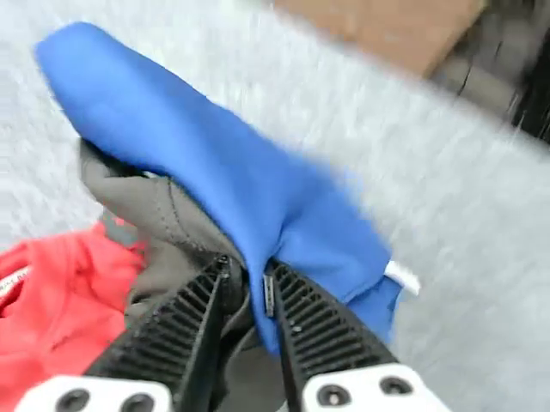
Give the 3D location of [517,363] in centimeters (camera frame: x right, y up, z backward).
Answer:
(19.2, -12.3, -29.6)

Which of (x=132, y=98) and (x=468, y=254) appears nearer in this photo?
(x=132, y=98)

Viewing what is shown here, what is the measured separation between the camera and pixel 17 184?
0.311 metres

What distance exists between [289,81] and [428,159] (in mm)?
140

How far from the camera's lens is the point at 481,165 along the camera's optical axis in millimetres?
343

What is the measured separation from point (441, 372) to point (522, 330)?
0.246ft

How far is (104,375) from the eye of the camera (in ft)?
0.256

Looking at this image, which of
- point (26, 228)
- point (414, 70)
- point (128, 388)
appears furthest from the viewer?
point (414, 70)

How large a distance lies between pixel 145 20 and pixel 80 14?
61mm

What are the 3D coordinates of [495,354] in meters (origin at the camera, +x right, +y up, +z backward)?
(0.175, -0.117, -0.297)

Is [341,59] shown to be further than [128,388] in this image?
Yes

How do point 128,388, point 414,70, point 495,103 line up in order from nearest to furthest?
point 128,388
point 414,70
point 495,103

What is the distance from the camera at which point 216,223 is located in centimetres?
13.2

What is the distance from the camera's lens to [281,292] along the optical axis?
110 millimetres

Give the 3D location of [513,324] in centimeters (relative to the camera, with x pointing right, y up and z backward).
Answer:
(19.4, -9.6, -30.5)

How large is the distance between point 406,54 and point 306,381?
0.754 metres

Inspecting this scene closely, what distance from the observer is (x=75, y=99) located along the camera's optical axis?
132mm

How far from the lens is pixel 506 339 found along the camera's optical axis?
0.301 m

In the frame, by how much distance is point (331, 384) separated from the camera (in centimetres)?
7.3

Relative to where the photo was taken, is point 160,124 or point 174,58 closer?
point 160,124

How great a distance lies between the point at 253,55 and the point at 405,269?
23.0cm

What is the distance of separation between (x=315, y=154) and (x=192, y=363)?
0.267 metres

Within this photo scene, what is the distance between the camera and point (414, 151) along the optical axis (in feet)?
1.124
